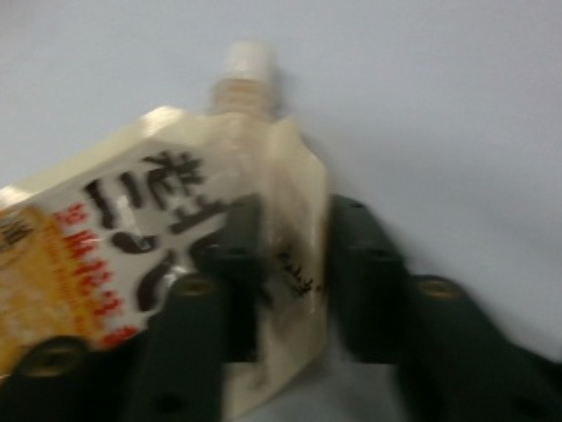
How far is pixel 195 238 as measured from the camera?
0.334ft

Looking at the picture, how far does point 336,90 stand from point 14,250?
11.3cm

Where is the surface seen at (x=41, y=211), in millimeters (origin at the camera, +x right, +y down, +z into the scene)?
(-69, 0, 106)

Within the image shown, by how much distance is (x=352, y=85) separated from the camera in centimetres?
13.8

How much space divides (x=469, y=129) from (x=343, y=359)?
0.083 meters

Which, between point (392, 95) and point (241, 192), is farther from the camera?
point (392, 95)

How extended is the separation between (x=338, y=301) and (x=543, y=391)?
0.036 metres

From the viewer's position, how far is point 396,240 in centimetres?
11.3

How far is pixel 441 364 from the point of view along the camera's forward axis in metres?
0.056

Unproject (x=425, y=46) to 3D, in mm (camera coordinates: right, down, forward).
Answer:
(53, -60, 143)

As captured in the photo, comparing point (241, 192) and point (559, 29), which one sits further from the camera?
point (559, 29)

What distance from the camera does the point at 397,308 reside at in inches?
2.86

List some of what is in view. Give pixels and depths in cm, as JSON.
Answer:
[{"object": "spouted pouch", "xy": [102, 264], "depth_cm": 9.6}]

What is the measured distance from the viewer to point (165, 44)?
152mm

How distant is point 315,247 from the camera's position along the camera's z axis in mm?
82

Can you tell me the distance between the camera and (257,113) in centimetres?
11.8

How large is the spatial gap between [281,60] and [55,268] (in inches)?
4.14

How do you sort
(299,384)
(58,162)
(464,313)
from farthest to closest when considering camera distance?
(58,162) > (299,384) > (464,313)
